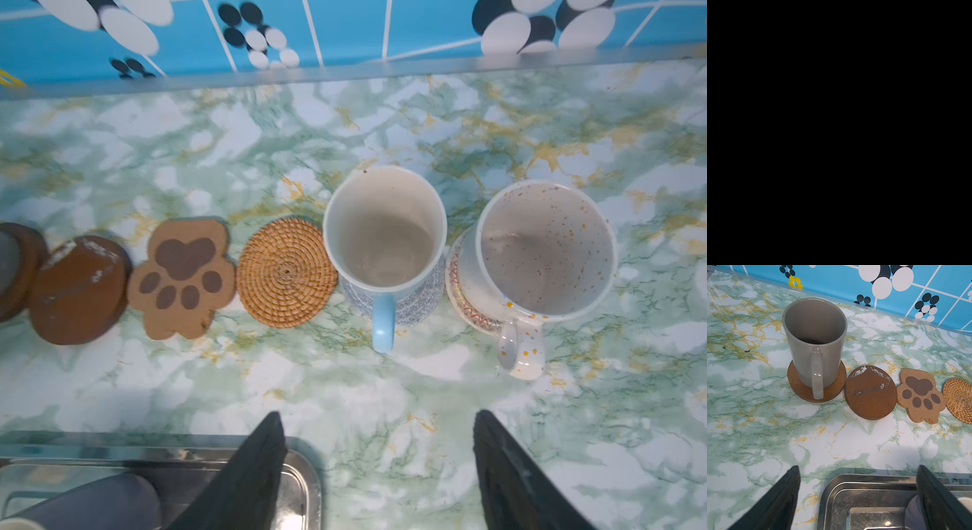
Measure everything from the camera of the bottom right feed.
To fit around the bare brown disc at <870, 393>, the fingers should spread 108 millimetres.
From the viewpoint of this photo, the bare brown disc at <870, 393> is 295 millimetres away.
